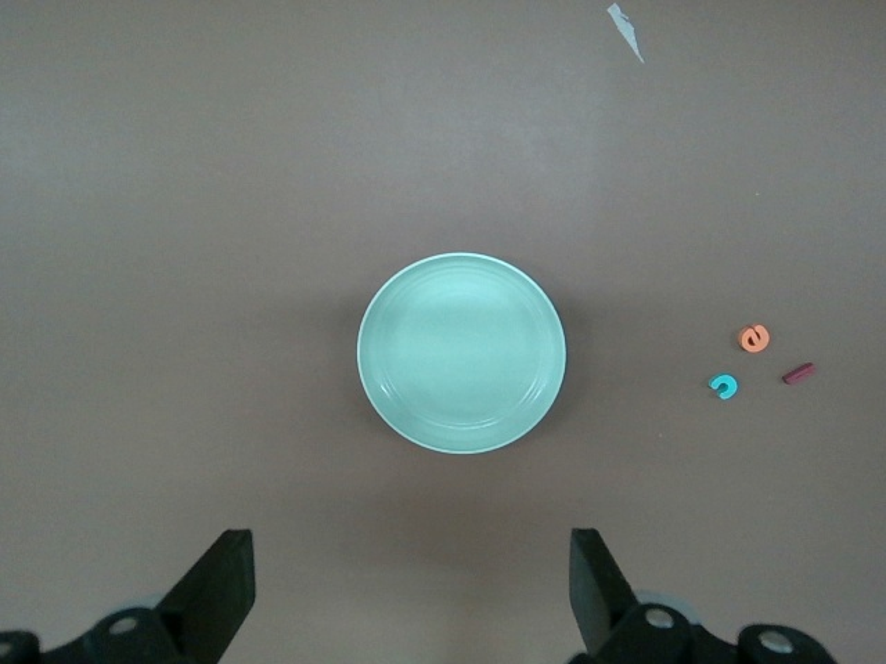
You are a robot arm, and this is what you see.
Query: Is the target, the green plate located at 461,353, left or right of where the fingers are?
Result: right
Query: In the robot's wrist image, does the tool tip move up or down to aim at the green plate located at 461,353?
Result: up
Query: What's the approach distance from the fingertips to the green plate located at 461,353, in m?
Result: 0.368
